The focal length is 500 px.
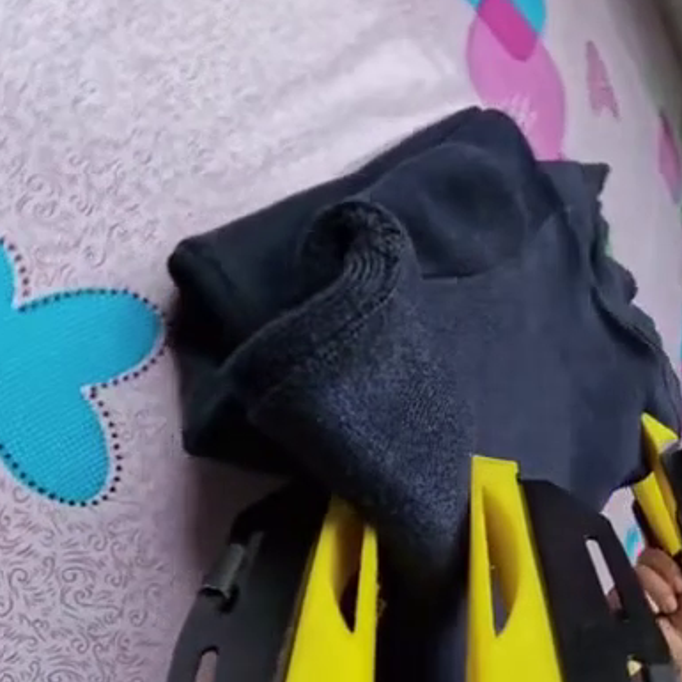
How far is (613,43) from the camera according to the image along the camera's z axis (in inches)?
21.09

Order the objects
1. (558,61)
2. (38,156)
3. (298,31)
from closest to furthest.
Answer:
1. (38,156)
2. (298,31)
3. (558,61)

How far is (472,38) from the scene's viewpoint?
1.087 ft

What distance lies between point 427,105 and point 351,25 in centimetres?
7.0

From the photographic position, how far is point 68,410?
0.557ft

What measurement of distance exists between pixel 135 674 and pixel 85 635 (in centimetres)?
3.1

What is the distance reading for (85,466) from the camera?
17.2 cm

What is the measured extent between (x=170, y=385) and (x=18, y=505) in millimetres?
75

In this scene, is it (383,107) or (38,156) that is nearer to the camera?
(38,156)

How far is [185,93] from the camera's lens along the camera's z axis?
201 millimetres

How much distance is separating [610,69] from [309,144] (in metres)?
0.499

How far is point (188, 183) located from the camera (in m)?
0.204

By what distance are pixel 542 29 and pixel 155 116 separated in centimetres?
38.6

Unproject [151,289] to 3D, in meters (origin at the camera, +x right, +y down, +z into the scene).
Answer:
(-0.074, -0.022, 0.193)

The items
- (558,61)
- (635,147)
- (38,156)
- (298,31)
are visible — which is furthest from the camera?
(635,147)

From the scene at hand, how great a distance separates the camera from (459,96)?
0.321 meters

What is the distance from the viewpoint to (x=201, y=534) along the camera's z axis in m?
0.200

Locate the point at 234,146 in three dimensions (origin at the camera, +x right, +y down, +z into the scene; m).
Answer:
(-0.048, -0.087, 0.217)

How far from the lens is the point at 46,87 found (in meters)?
0.163

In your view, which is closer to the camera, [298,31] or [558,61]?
[298,31]

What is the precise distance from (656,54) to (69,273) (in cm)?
92.8

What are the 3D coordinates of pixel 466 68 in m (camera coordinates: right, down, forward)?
(0.081, -0.196, 0.326)
